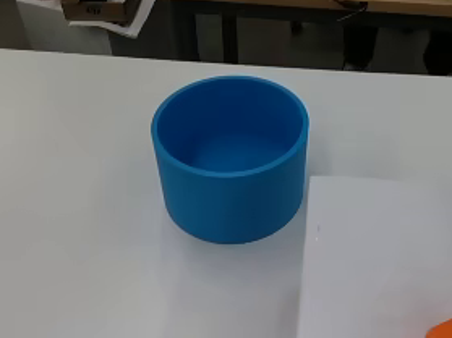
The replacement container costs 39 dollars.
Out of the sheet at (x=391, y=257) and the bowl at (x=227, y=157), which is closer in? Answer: the sheet
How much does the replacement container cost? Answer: 39 dollars
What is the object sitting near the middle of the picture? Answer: A round, straight-sided bowl
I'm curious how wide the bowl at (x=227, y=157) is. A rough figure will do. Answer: about 15 centimeters
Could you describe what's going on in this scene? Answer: An empty blue bowl with straight sides sits on a white tabletop. A flat white item lies to its right, with a bit of something orange peeking in at the bottom right corner. Behind the table it is darker, with a wooden edge and some papers visible.
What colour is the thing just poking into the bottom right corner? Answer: Orange
